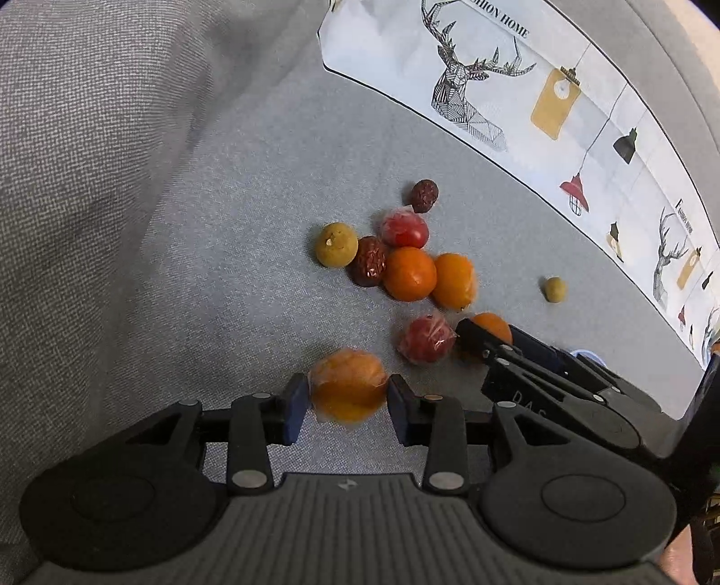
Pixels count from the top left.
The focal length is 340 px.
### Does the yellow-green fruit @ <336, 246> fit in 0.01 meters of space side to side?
Nope.

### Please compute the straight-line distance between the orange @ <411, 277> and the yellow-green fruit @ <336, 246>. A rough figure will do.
About 0.05 meters.

